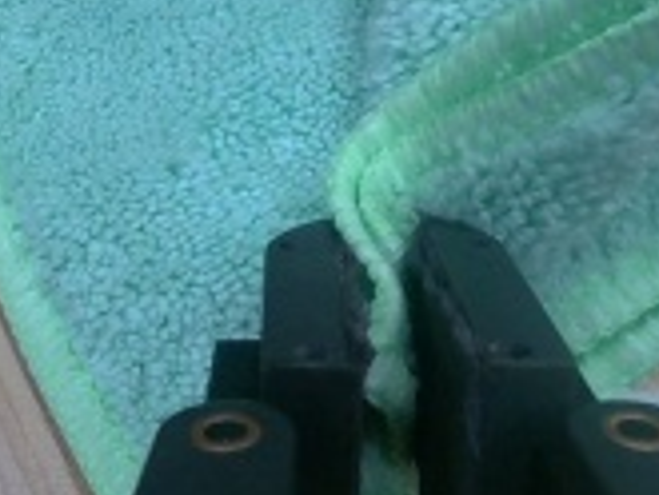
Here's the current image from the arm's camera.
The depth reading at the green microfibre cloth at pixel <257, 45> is one hundred forty-two millimetres.
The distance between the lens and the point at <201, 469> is sixty-four millimetres.
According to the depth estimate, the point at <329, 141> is one hundred eighteen millimetres from the camera.
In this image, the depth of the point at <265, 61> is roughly one hundred thirty-eight millimetres.
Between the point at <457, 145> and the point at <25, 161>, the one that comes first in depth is the point at <457, 145>.
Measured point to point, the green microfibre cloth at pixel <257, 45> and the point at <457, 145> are fifty-six millimetres apart.
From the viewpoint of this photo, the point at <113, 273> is one hundred fourteen millimetres away.
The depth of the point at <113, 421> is one hundred thirteen millimetres.
